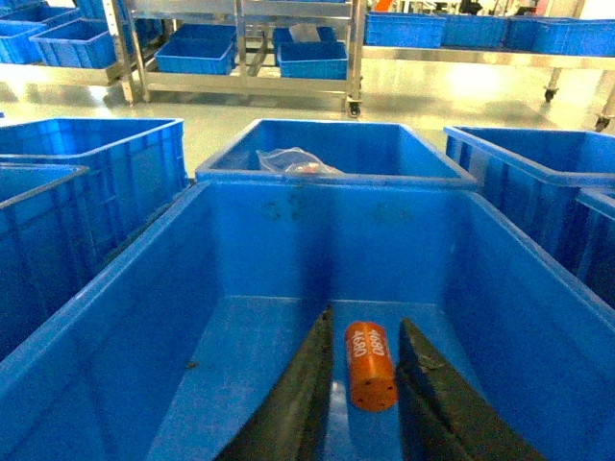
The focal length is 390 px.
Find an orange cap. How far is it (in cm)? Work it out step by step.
Pixel: (368, 354)
Endpoints: (366, 322), (375, 411)
Apparent span = sqrt((375 - 366)^2 + (411 - 322)^2) = 89 px
True span ≈ 8.4 cm
Distance = focal length * true span / apparent span = 390 * 8.4 / 89 = 36.8 cm
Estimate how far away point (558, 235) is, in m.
0.503
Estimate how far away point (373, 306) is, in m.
0.498
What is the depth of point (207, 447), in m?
0.319
